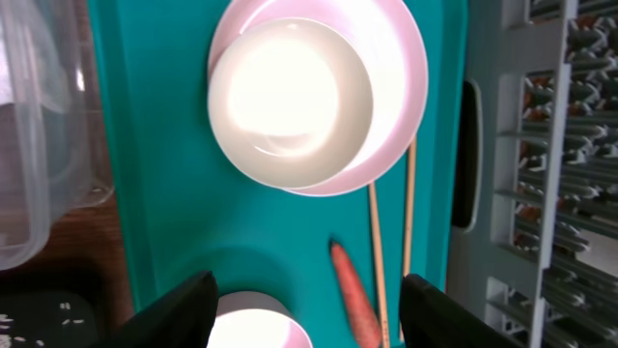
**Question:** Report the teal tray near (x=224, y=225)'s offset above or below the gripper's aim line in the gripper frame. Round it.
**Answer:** down by 9 centimeters

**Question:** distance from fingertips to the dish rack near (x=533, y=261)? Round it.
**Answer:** 25 centimeters

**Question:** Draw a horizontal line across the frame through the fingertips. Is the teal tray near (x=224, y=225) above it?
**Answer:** yes

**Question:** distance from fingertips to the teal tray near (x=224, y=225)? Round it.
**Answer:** 20 centimeters

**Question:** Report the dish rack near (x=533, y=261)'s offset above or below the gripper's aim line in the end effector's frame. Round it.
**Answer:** down by 11 centimeters

